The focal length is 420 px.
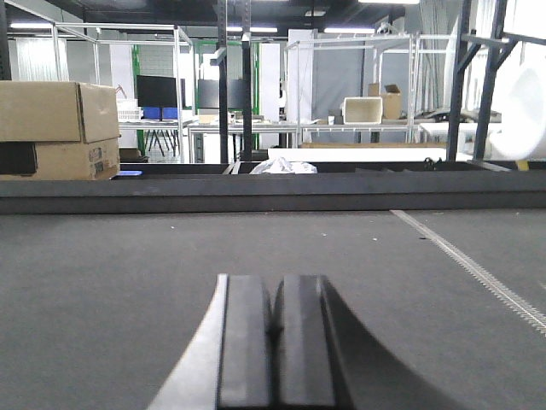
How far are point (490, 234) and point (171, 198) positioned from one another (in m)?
0.65

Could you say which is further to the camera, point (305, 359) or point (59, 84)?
point (59, 84)

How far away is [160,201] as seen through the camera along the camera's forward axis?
0.94 meters

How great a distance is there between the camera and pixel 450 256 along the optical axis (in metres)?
0.68

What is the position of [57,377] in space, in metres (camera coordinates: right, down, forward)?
(-0.199, 0.173, 0.394)

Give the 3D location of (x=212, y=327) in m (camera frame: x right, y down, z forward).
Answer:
(-0.013, 0.030, 0.093)

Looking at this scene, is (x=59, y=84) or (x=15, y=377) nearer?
(x=15, y=377)

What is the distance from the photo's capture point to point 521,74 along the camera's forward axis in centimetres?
154.4

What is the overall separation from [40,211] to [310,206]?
23.72 inches

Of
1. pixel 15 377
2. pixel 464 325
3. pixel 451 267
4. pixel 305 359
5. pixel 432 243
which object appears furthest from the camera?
pixel 432 243

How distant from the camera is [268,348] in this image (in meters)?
0.09

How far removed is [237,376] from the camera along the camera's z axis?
0.262ft

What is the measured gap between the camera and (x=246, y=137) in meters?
1.92

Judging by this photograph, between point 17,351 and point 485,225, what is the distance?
2.632 feet

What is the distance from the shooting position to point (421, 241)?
75.2cm

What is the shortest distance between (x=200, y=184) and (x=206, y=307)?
1.506 ft

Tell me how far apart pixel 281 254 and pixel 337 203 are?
30.5 cm

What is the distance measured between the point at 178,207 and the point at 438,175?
591mm

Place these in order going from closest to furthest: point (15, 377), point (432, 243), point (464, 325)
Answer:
point (15, 377), point (464, 325), point (432, 243)

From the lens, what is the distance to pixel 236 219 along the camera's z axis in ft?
2.95

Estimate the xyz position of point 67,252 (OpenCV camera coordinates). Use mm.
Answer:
(-344, 101, 715)

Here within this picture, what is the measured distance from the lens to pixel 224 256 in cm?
68.8

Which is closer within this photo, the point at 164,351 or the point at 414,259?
the point at 164,351
